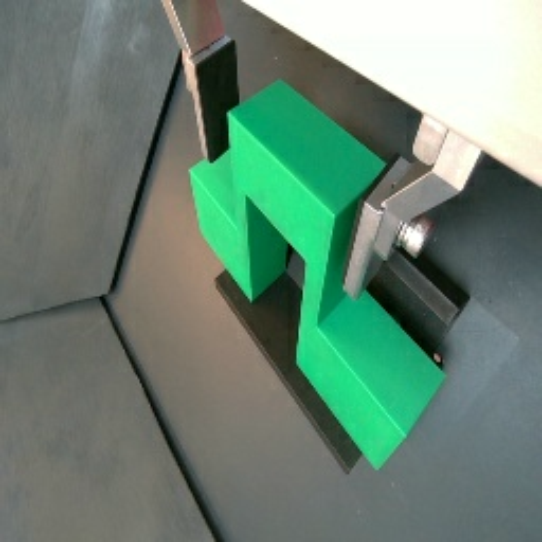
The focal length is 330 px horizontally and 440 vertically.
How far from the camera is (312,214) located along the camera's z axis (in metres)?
0.120

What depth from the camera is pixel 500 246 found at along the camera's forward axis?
0.521ft

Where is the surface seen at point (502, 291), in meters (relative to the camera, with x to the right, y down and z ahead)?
(0.115, 0.007, 0.159)

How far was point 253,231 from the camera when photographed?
17.5 centimetres

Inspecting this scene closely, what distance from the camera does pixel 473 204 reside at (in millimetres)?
165

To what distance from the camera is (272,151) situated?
0.413 ft

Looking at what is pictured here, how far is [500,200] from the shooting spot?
0.158 meters

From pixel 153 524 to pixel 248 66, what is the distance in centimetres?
29.1

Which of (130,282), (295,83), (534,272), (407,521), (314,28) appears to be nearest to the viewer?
(314,28)

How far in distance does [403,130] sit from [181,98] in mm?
197

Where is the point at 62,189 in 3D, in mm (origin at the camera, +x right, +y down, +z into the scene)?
(-199, -60, 322)

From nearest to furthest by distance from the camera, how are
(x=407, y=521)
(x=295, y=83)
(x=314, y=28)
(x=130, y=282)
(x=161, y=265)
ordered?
(x=314, y=28) → (x=407, y=521) → (x=295, y=83) → (x=161, y=265) → (x=130, y=282)

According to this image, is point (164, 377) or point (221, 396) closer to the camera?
point (221, 396)

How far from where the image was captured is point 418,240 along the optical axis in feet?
0.336

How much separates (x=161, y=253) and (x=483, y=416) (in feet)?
0.876

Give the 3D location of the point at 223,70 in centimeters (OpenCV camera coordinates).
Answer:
(-1.8, -6.5, 14.2)

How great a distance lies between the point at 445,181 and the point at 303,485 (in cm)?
19.3

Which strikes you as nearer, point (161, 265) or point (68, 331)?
point (161, 265)

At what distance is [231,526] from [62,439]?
0.176 m

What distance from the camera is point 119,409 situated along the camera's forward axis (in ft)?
1.054

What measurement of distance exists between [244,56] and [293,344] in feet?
0.552

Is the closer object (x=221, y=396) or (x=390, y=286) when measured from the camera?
(x=390, y=286)

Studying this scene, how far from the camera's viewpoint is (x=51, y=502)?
290 millimetres
